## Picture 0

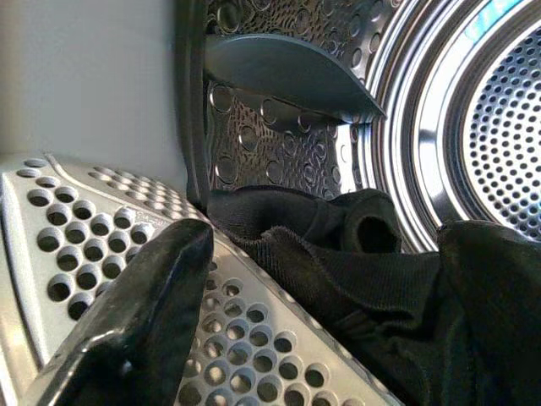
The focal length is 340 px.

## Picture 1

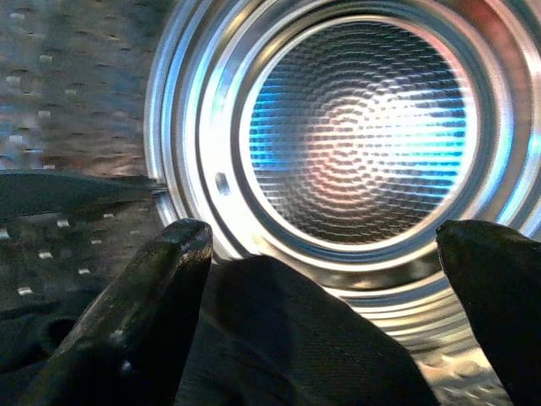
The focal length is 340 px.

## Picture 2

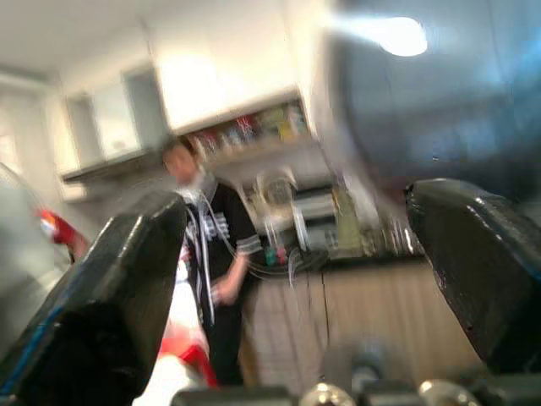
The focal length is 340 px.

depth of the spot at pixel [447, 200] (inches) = 3.2
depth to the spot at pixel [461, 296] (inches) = 3.1
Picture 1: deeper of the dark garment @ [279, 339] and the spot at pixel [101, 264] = spot at pixel [101, 264]
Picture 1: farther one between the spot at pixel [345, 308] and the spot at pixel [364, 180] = spot at pixel [364, 180]
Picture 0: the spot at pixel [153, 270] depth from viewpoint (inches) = 2.7
